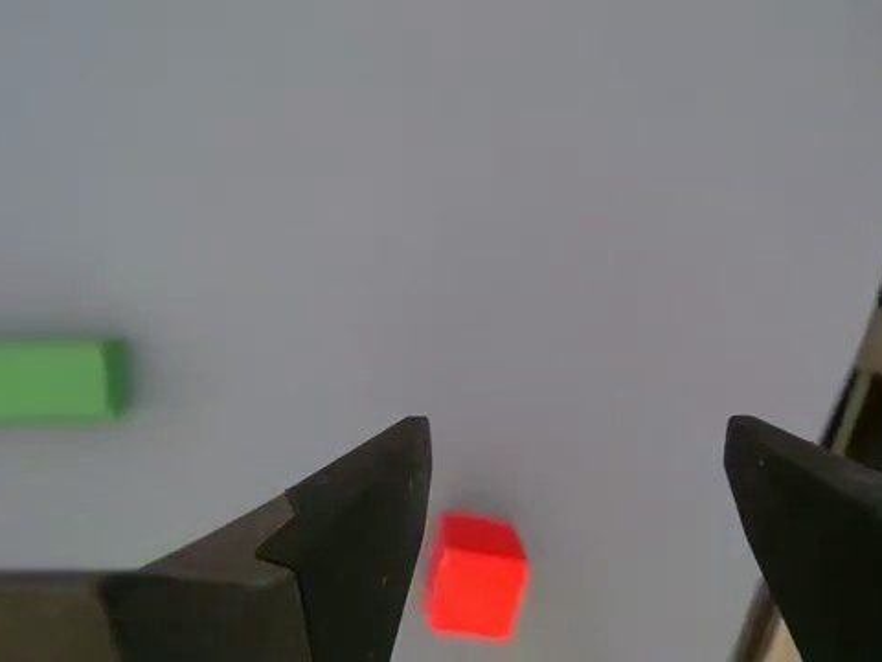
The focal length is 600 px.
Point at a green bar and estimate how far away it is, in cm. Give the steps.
Pixel: (28, 381)
Endpoints: (31, 339), (32, 424)
Size in pixels = sqrt((32 - 31)^2 + (424 - 339)^2) = 85 px
Actual size ≈ 2.5 cm
Depth = focal length * actual size / size in pixels = 600 * 2.5 / 85 = 17.6 cm
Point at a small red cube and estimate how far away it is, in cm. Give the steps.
Pixel: (478, 574)
Endpoints: (430, 570), (525, 588)
Size in pixels = sqrt((525 - 430)^2 + (588 - 570)^2) = 97 px
Actual size ≈ 3.3 cm
Depth = focal length * actual size / size in pixels = 600 * 3.3 / 97 = 20.4 cm
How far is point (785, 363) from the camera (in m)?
0.226
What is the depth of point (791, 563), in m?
0.083
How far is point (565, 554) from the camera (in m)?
0.220
